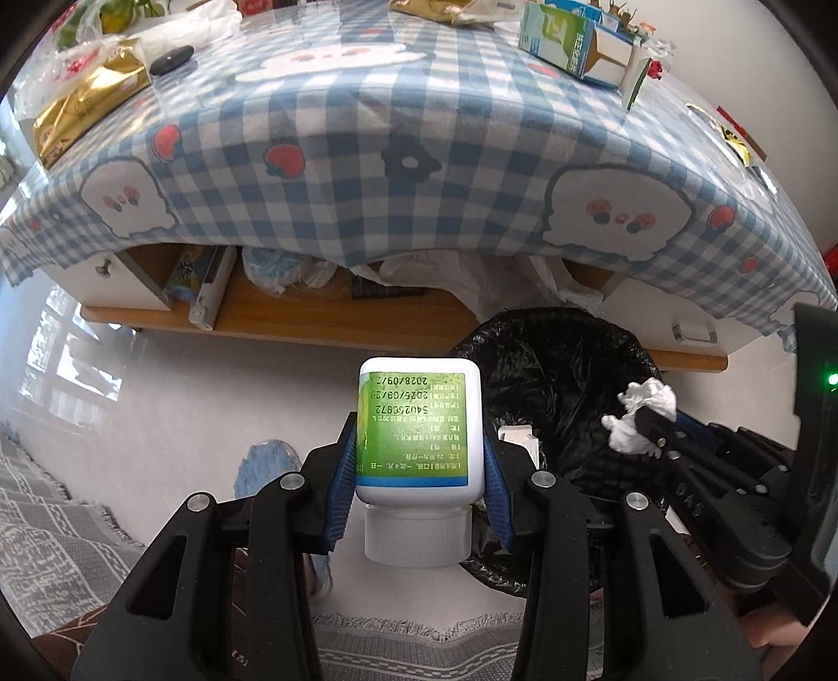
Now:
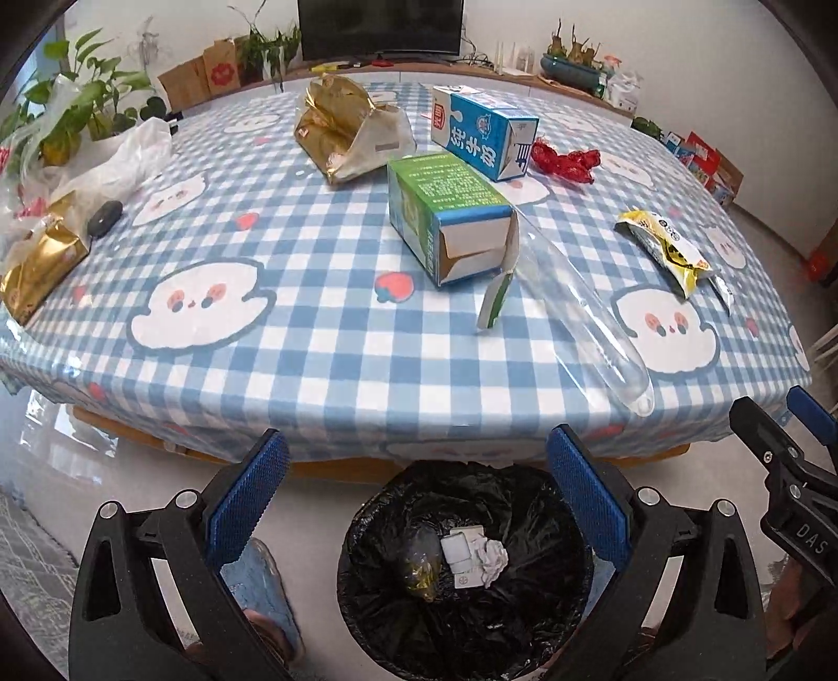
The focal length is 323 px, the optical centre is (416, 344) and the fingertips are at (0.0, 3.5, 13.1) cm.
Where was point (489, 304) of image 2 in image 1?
[627, 97]
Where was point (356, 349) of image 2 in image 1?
[533, 85]
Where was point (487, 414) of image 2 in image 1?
[653, 149]
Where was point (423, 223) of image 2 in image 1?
[572, 30]
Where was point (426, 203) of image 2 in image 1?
[577, 15]
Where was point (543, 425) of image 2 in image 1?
[690, 177]
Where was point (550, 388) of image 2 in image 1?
[684, 157]
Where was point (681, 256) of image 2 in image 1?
[736, 139]
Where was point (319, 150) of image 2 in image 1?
[429, 8]
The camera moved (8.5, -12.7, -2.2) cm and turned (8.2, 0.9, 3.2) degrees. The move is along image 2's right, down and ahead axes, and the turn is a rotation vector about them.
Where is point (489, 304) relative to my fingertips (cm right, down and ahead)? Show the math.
Match in image 1: (627, 97)
Lens distortion: too large to triangulate
Depth: about 15.7 cm
Right of the camera: about 3.7 cm
Down from the camera: about -2.0 cm
From the fingertips = (right, down, depth) - fingertips = (3.7, -2.0, 15.7) - (0.0, 3.5, 13.1) = (3.7, -5.5, 2.6) cm
Between the fingers? no
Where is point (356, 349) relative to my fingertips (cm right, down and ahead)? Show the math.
Match in image 1: (533, 85)
Lens distortion: too large to triangulate
Depth: about 16.6 cm
Right of the camera = (x - centre x) * depth / focal length = (356 - 416) * 16.6 / 323 = -3.1 cm
Down from the camera = (y - centre y) * depth / focal length = (349 - 344) * 16.6 / 323 = 0.3 cm
From the fingertips = (right, down, depth) - fingertips = (-3.1, 0.3, 16.6) - (0.0, 3.5, 13.1) = (-3.1, -3.2, 3.5) cm
Between the fingers? no
